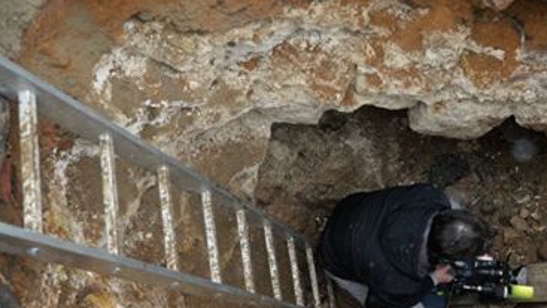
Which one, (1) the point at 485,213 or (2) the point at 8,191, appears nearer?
(2) the point at 8,191

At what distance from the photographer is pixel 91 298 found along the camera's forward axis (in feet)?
11.3

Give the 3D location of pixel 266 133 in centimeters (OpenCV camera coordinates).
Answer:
(-4, -12, 490)

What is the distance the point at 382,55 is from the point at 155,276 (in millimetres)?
1748

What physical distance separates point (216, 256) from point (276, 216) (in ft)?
5.50

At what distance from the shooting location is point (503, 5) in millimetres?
3748

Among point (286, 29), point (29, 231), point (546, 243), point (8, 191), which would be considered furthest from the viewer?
point (546, 243)

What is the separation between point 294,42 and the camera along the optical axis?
4267 mm

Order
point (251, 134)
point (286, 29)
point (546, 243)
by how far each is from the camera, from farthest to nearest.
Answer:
point (546, 243)
point (251, 134)
point (286, 29)

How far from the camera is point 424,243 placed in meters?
4.64

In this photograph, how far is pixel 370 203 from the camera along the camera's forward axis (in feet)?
16.9

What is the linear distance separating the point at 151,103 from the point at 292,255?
5.62 ft

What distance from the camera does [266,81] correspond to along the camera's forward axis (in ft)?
14.5

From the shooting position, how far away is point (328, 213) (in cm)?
607

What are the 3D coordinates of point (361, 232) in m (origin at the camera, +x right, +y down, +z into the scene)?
(0.54, 0.48, 4.99)

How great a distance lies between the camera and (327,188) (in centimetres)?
587

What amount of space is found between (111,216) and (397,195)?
2253 millimetres

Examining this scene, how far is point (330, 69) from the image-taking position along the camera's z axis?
441 centimetres

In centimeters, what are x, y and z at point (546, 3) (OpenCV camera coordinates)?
(131, -72, 394)

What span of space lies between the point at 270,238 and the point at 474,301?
1853 millimetres

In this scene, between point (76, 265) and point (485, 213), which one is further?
point (485, 213)

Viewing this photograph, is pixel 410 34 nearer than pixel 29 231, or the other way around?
pixel 29 231

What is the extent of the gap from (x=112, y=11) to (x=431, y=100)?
1.87 meters
